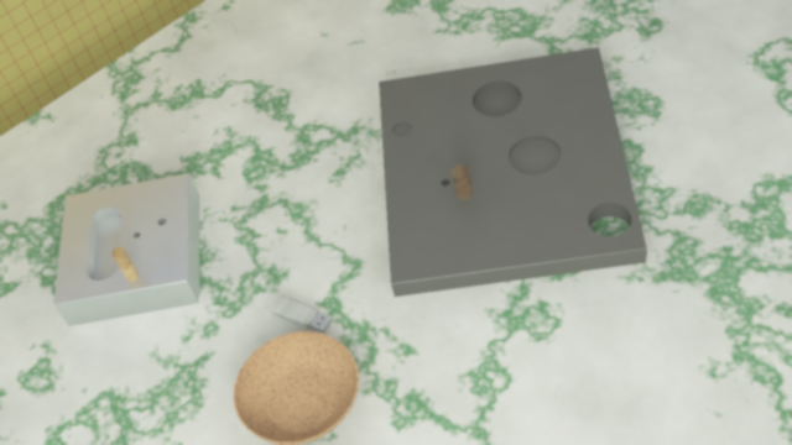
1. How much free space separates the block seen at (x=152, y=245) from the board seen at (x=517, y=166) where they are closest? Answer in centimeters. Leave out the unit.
14.6
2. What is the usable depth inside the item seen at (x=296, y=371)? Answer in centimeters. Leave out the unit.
1.9
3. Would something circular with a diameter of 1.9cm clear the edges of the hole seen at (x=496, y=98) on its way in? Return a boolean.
true
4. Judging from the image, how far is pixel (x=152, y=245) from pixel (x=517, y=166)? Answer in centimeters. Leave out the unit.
27.9
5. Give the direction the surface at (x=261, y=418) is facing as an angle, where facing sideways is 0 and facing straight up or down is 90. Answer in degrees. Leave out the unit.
51
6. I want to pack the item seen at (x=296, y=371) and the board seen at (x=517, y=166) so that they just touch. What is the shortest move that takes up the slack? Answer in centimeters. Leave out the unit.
5.9
